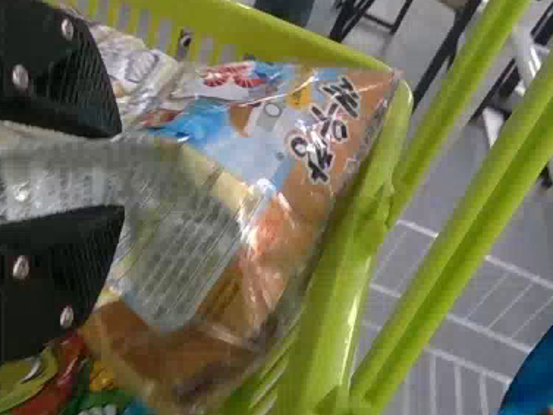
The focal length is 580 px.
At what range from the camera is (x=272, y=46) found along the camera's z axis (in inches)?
11.86

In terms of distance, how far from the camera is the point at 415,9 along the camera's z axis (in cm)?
291.3

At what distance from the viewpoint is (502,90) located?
2.662 meters

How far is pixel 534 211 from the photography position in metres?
2.122

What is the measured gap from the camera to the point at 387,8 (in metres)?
2.800

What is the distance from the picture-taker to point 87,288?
0.145 metres

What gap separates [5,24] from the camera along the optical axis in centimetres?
12.3

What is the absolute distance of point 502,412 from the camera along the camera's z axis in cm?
37.5
